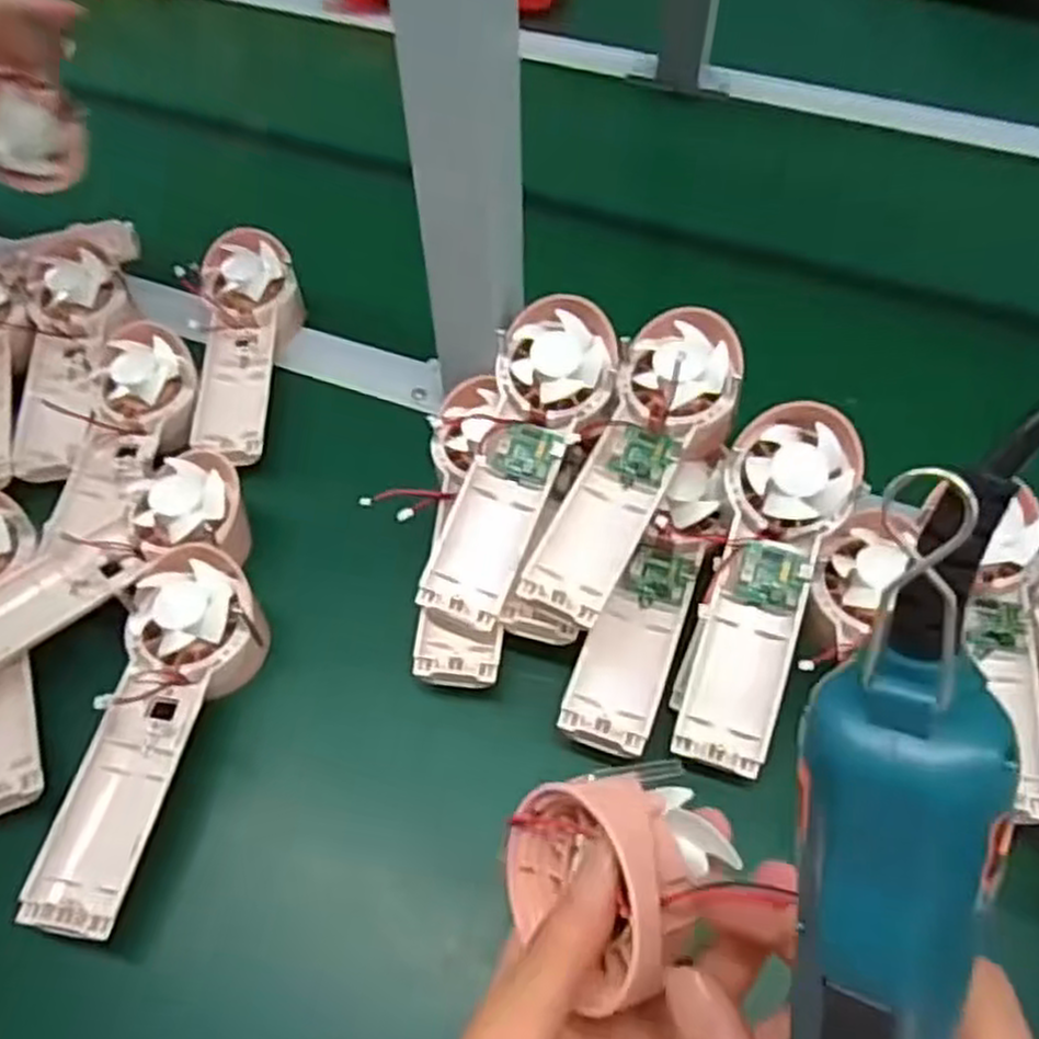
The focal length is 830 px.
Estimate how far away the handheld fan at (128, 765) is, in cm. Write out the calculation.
Edges: (225, 553), (82, 941)
Actual size ≈ 19.6 cm
Size in pixels = √((225 - 82)² + (941 - 553)²) = 414 px
Depth = focal length · actual size / size in pixels = 830 · 19.6 / 414 = 39.3 cm
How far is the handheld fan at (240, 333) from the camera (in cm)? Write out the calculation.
Edges: (256, 228), (240, 467)
Actual size ≈ 15.3 cm
Size in pixels = √((256 - 240)² + (467 - 228)²) = 240 px
Depth = focal length · actual size / size in pixels = 830 · 15.3 / 240 = 52.9 cm
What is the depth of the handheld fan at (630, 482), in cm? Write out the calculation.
Edges: (717, 313), (571, 622)
Actual size ≈ 17.4 cm
Size in pixels = √((717 - 571)² + (622 - 313)²) = 342 px
Depth = focal length · actual size / size in pixels = 830 · 17.4 / 342 = 42.2 cm
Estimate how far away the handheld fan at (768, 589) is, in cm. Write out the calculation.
Edges: (819, 402), (692, 761)
Actual size ≈ 18.7 cm
Size in pixels = √((819 - 692)² + (761 - 402)²) = 381 px
Depth = focal length · actual size / size in pixels = 830 · 18.7 / 381 = 40.7 cm
